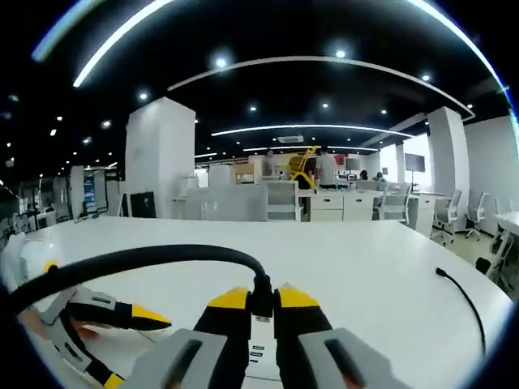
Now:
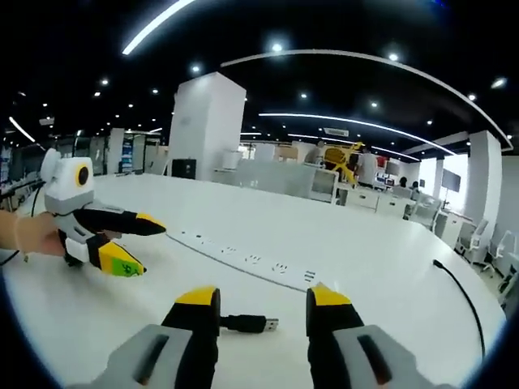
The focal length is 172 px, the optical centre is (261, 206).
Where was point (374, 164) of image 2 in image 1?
[333, 164]
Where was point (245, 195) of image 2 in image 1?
[196, 232]
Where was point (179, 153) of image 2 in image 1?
[136, 188]
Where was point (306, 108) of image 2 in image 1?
[257, 120]
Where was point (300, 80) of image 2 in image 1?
[248, 93]
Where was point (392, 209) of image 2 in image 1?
[359, 205]
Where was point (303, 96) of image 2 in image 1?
[253, 108]
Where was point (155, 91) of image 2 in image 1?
[106, 123]
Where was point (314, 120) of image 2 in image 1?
[266, 131]
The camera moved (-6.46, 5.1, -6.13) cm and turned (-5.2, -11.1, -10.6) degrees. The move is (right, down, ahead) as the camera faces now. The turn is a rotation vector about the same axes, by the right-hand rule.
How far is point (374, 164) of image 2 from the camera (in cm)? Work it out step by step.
Same point in image 1: (333, 164)
Lens distortion: too large to triangulate
Depth by eye: about 318.8 cm
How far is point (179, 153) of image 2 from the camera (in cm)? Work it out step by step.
Same point in image 1: (136, 188)
Lens distortion: too large to triangulate
Depth by eye: about 275.1 cm
